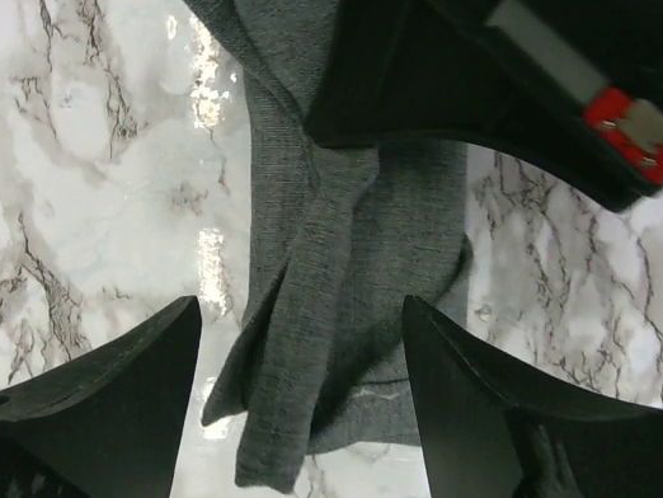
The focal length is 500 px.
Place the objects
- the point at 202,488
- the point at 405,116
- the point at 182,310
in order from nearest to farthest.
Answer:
the point at 182,310 < the point at 405,116 < the point at 202,488

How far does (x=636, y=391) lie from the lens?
0.23m

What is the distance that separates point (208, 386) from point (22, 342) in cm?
9.4

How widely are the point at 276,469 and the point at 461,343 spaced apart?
81mm

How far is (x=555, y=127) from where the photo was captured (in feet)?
0.41

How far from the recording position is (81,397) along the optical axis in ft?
0.26

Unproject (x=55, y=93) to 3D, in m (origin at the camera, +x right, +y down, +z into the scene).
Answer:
(-0.124, -0.070, 0.218)

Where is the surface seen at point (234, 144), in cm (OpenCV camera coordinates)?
(-4.3, -4.6, 21.8)

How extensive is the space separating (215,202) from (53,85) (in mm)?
89

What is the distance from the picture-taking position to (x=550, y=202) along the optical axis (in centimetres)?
21.5

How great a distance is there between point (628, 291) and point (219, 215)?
0.18m

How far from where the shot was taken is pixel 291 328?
0.16m

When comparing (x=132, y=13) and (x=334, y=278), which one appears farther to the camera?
(x=132, y=13)

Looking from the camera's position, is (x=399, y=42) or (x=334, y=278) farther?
(x=334, y=278)

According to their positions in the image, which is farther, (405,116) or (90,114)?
(90,114)

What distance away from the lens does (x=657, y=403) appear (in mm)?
227

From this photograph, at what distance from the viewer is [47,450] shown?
6.7 cm

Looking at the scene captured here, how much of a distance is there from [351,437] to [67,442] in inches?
5.92

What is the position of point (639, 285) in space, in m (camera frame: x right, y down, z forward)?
(0.134, 0.016, 0.219)

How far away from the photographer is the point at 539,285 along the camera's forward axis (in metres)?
0.22

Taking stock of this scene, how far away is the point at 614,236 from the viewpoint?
21.6 cm

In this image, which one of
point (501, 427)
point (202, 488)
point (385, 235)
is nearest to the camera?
point (501, 427)

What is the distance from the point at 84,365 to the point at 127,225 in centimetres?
14.5
